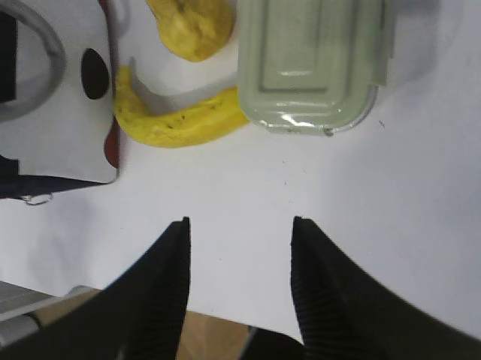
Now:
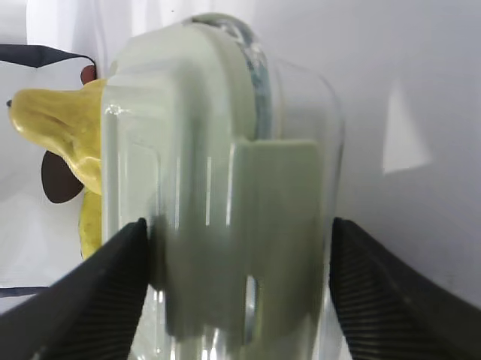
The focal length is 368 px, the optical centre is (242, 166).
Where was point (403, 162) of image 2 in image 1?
out of view
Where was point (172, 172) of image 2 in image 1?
out of view
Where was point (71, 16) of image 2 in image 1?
out of view
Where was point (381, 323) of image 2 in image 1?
on the gripper
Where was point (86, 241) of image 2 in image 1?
[136, 118]
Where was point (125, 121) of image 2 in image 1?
out of view
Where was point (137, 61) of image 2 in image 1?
out of view
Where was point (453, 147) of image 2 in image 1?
out of view
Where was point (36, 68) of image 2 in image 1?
out of view
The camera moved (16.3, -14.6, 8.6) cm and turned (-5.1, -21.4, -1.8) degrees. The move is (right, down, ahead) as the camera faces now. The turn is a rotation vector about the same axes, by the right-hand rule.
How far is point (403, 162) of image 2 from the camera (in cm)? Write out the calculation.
In image 1: out of view, so can't triangulate
Estimated depth ≈ 11.1 cm
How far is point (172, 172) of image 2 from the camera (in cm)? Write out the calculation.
In image 1: out of view, so can't triangulate
Estimated depth ≈ 9.7 cm
